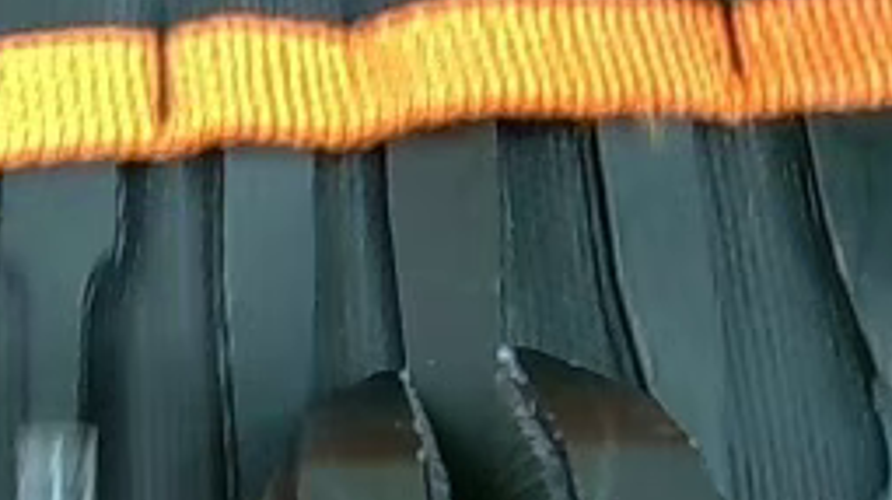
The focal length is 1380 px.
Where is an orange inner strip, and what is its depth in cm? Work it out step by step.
Position in the image: (96, 89)
Opposite edges: (97, 33), (108, 159)
Span in the image = sqrt((108 - 97)^2 + (159 - 33)^2) = 126 px
Physical span: about 1.0 cm
Distance from the camera = focal length * physical span / span in the image = 1380 * 1.0 / 126 = 11.0 cm
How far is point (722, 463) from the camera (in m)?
0.100
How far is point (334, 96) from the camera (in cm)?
10.8
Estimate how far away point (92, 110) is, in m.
0.105
